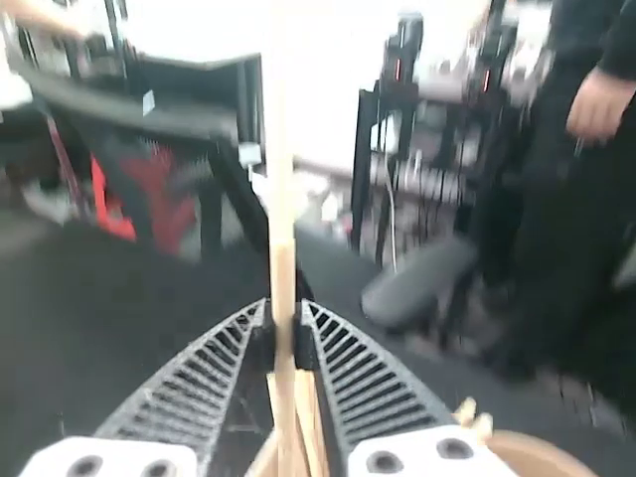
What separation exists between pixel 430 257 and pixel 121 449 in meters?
0.545

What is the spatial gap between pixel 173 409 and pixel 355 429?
34 millimetres

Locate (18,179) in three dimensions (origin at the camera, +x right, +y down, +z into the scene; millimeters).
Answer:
(-975, -176, 1502)

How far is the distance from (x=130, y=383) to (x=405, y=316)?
28.6cm

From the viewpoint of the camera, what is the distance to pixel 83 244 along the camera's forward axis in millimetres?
572

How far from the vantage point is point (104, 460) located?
71 mm

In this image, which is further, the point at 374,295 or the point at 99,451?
the point at 374,295

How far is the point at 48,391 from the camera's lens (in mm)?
402

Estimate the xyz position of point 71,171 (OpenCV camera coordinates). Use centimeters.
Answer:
(-81.5, -20.6, 153.2)

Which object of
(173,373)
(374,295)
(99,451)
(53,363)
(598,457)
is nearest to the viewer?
(99,451)

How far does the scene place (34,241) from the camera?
0.576 metres

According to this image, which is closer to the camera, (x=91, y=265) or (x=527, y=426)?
(x=527, y=426)

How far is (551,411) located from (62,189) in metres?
1.699

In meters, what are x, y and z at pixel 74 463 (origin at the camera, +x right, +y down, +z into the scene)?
(-0.037, 0.036, 0.070)

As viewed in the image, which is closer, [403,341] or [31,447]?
[31,447]

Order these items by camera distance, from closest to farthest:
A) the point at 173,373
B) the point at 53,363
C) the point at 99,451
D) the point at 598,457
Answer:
the point at 99,451
the point at 173,373
the point at 598,457
the point at 53,363

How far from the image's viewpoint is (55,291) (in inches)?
19.81

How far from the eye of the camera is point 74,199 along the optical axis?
5.217 ft

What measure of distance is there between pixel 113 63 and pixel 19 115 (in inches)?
15.24

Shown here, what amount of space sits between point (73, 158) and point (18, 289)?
45.52 inches

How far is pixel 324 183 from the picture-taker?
1.957m

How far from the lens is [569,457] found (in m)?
0.358

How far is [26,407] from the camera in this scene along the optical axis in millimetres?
389
